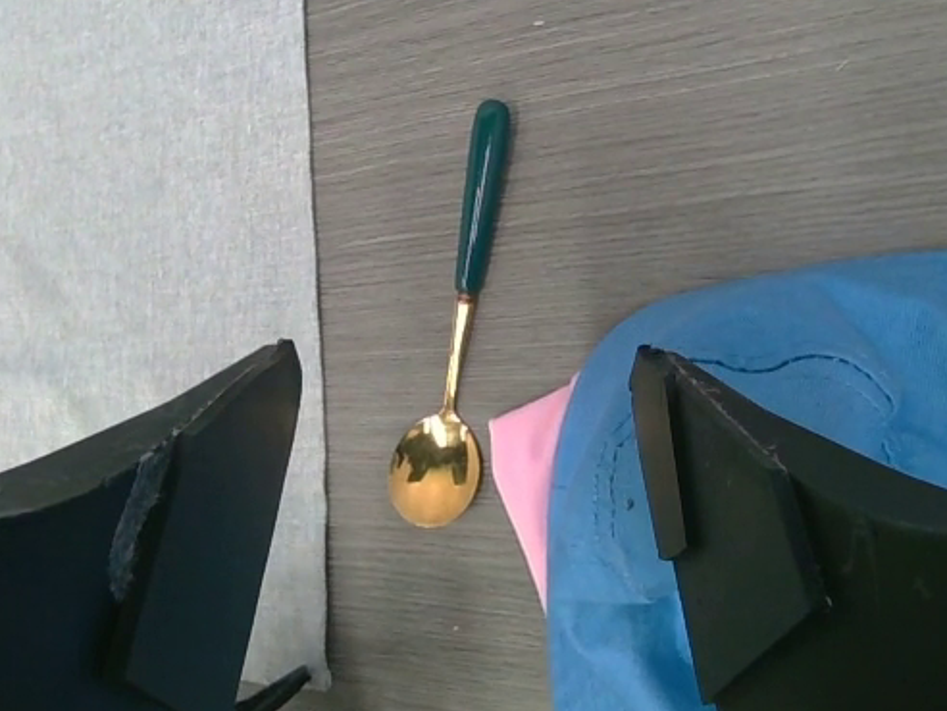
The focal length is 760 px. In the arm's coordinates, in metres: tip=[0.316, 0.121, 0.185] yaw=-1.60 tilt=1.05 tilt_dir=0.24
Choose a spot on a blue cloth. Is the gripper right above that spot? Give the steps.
Blue cloth: pixel (946, 365)
Spot straight below the gripper: (627, 370)
Offset right in the picture ~ 0.092 m
Offset up in the picture ~ 0.002 m
Picture right, in the arm's axes = (cos(yaw), sin(yaw)) = (cos(-1.60), sin(-1.60)) = (-0.029, -1.000)
Picture up, in the arm's axes = (-sin(yaw), cos(yaw)) = (1.000, -0.029)
Move = offset right * picture right + offset up * picture up = 0.092 * (-0.029, -1.000) + 0.002 * (1.000, -0.029) = (-0.001, -0.092) m
Target = tip + move = (0.316, 0.121) + (-0.001, -0.092) = (0.315, 0.029) m
Length of the move = sqrt((-0.001)**2 + (-0.092)**2) = 0.092 m
Lined up (within 0.02 m)? 0.092 >= 0.02, so no
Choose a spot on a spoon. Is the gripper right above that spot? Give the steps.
Spoon: pixel (435, 461)
Spot straight below the gripper: (627, 370)
Offset right in the picture ~ -0.085 m
Offset up in the picture ~ -0.037 m
Picture right, in the arm's axes = (cos(yaw), sin(yaw)) = (cos(-1.60), sin(-1.60)) = (-0.029, -1.000)
Picture up, in the arm's axes = (-sin(yaw), cos(yaw)) = (1.000, -0.029)
Move = offset right * picture right + offset up * picture up = -0.085 * (-0.029, -1.000) + (-0.037) * (1.000, -0.029) = (-0.035, 0.086) m
Target = tip + move = (0.316, 0.121) + (-0.035, 0.086) = (0.281, 0.207) m
Length of the move = sqrt((-0.035)**2 + 0.086**2) = 0.093 m
Lined up (within 0.02 m)? 0.093 >= 0.02, so no
